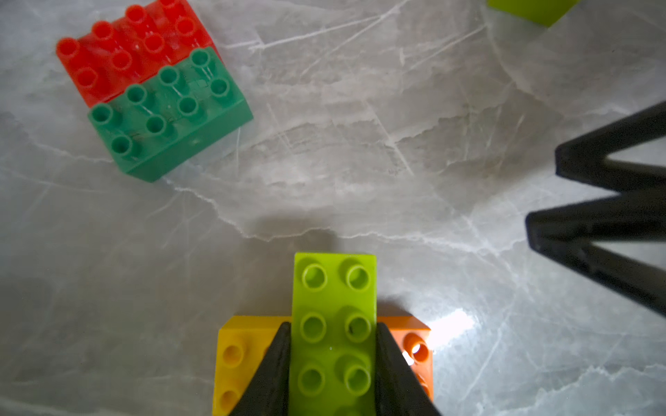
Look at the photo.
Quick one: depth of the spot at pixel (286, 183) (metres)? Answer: Roughly 0.130 metres
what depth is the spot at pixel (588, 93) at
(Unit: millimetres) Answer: Roughly 158 millimetres
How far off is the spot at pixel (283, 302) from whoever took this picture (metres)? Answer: Roughly 0.122 metres
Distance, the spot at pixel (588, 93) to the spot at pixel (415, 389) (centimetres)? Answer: Roughly 21.4 centimetres
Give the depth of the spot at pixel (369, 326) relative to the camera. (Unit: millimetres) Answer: Roughly 83 millimetres
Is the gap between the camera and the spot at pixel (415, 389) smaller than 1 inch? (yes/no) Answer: No
